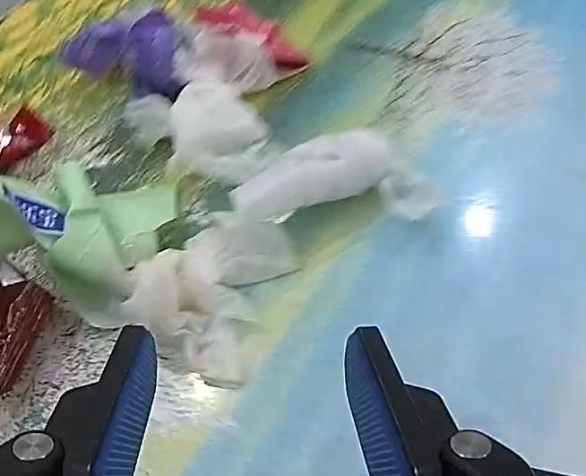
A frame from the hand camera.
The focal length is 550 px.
Prompt: nearer the camera? the spot at pixel [460, 19] or the spot at pixel [260, 179]
Response: the spot at pixel [260, 179]

Prompt: Can you tell how far the spot at pixel [322, 324] is from the camera?
Response: 0.204 metres

Prompt: Tell me the distance between the camera and the spot at pixel [417, 409].
Response: 0.091 metres

Prompt: Are the camera and the spot at pixel [12, 168] less than 0.4 metres apart?
Response: yes

Prompt: The spot at pixel [165, 411] or the spot at pixel [161, 267], which one's closer?
Response: the spot at pixel [165, 411]

Prompt: If you stretched a string from the spot at pixel [460, 19] straight to the spot at pixel [322, 324], how long would it be?
Response: 0.213 metres

